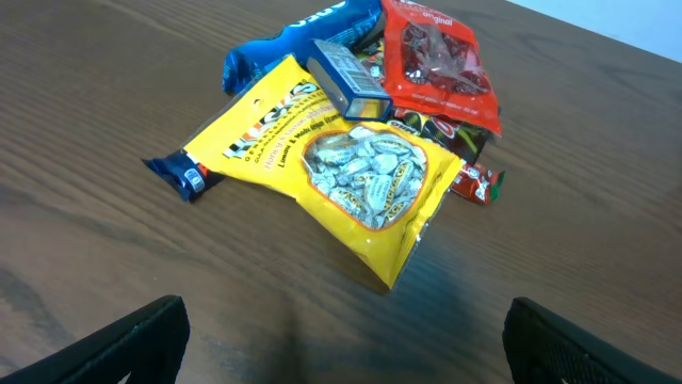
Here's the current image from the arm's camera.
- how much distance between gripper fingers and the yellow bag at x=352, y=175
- 134 mm
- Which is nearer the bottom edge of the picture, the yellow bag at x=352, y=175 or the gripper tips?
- the gripper tips
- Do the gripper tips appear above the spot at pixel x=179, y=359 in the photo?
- yes
